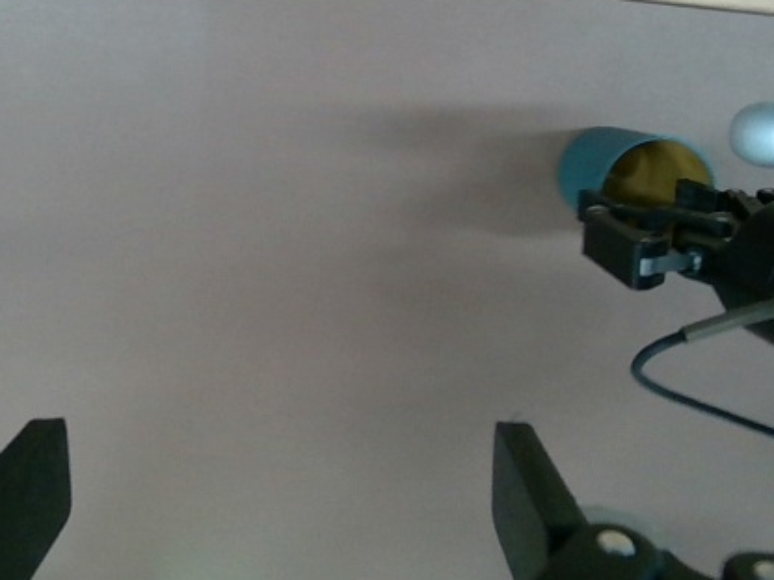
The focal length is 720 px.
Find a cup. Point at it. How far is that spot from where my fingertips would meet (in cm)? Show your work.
Where the fingertips would meet: at (280, 462), depth ≈ 16.4 cm
Cup: at (627, 164), depth ≈ 53.2 cm
Forward = object depth − fingertip depth = 53.2 − 16.4 = 36.8 cm
Right of the fingertips ≈ 23.4 cm
Down from the fingertips ≈ -8.1 cm
Distance = √(forward² + right² + down²) = √(36.8² + 23.4² + (-8.1)²) = 44.4 cm
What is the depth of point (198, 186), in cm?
59.0
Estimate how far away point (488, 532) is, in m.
0.643
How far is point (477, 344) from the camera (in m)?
0.611
